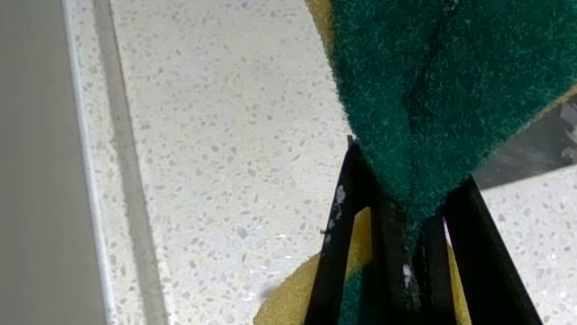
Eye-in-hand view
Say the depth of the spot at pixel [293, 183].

34.3 cm

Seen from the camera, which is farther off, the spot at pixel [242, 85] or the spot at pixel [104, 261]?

the spot at pixel [242, 85]

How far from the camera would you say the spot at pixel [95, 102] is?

33.2 cm

